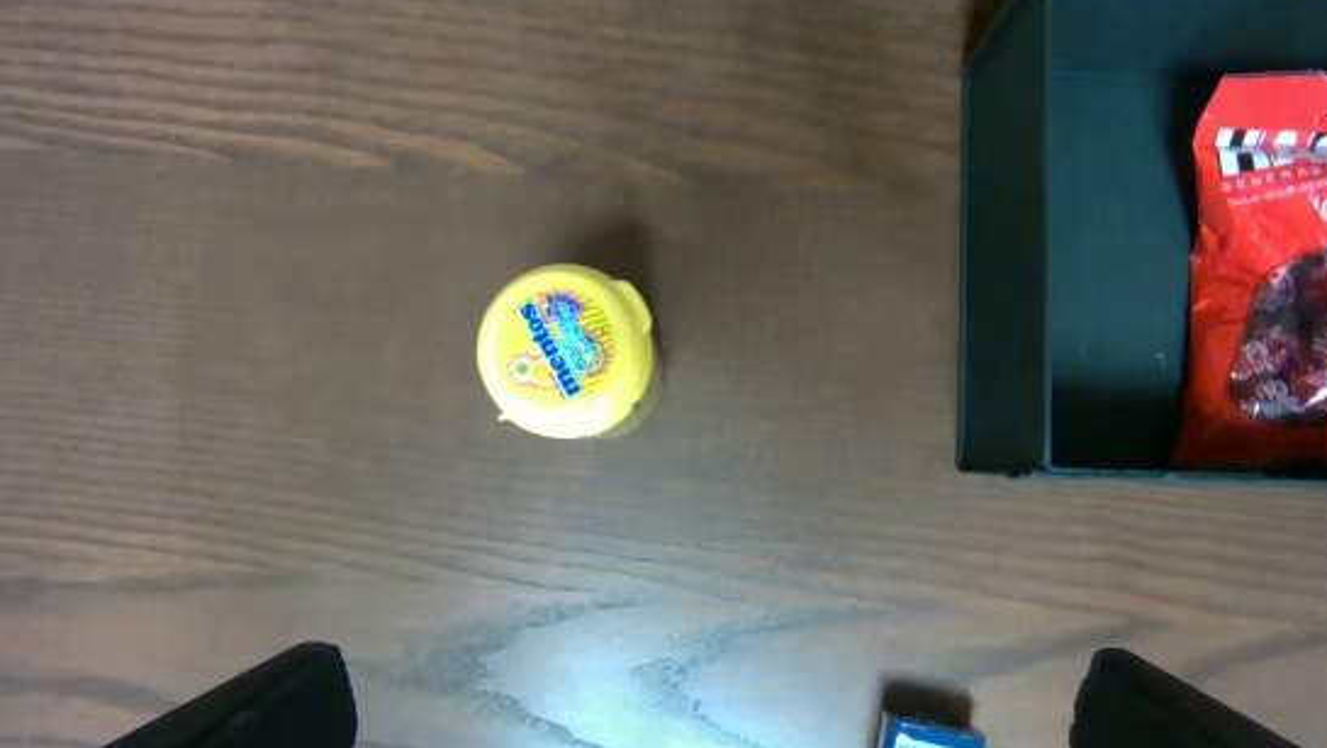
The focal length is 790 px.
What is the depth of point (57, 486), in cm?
34.0
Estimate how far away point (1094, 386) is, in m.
0.34
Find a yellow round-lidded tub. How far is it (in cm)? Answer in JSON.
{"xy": [568, 352], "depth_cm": 25.0}
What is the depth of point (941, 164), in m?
0.35
